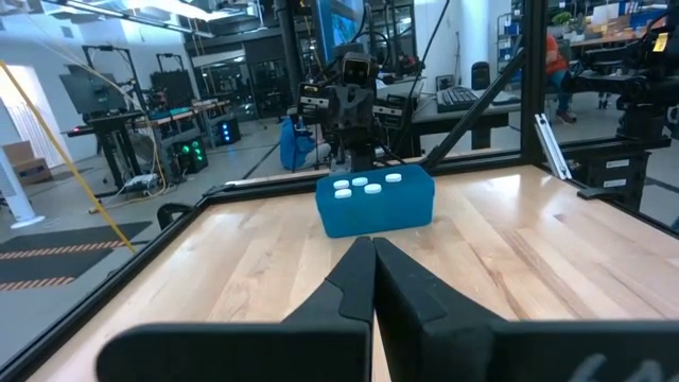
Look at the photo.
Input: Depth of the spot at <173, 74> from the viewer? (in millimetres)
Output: 4694 mm
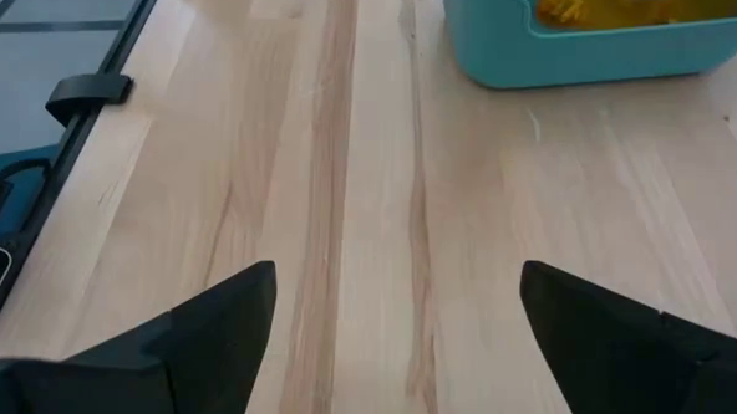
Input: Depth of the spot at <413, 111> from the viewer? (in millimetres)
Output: 269 mm
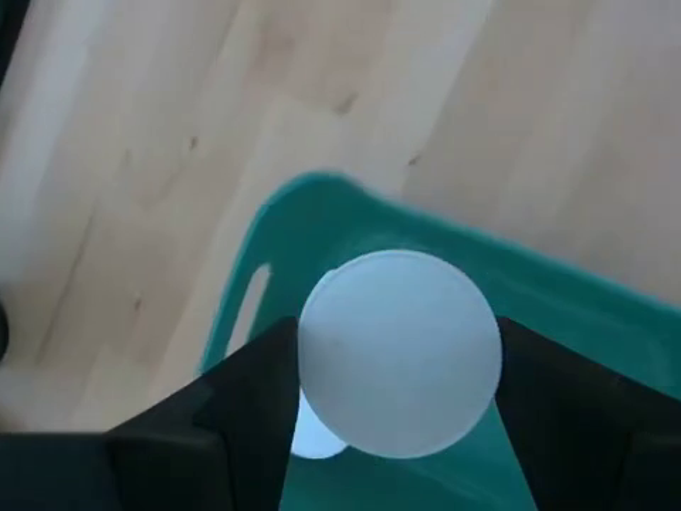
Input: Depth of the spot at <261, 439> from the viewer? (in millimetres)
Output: 75 mm
